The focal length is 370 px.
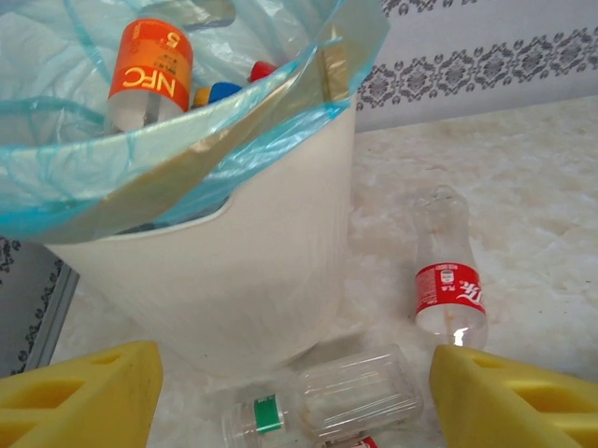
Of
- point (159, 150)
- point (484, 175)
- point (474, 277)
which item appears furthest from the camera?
point (484, 175)

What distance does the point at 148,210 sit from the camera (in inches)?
5.78

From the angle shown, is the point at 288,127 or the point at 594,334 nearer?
the point at 288,127

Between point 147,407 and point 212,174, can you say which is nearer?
point 147,407

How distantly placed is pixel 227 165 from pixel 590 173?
0.545 meters

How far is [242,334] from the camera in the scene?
0.892 ft

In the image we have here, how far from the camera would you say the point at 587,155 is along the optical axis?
1.661 feet

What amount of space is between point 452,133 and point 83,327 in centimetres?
58.4

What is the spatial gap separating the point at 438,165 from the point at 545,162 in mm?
143

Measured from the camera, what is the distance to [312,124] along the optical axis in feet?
0.503

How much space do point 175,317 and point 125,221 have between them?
11.1cm

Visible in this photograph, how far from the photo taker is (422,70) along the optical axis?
552mm

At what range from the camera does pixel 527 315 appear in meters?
0.371

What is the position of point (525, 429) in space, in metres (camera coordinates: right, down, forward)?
(0.037, 0.032, 0.058)

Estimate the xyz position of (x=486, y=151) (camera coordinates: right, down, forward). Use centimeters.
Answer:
(28.6, -11.2, 53.9)

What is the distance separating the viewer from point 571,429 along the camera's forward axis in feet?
0.188

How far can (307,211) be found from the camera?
0.206 meters

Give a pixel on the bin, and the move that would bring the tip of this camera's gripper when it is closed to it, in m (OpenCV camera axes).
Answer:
(234,279), offset (-0.034, -0.004, 0.120)
